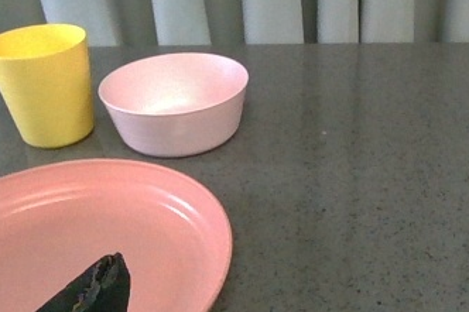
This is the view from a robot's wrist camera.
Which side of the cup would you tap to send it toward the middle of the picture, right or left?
Left
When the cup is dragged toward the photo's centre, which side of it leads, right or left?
Right
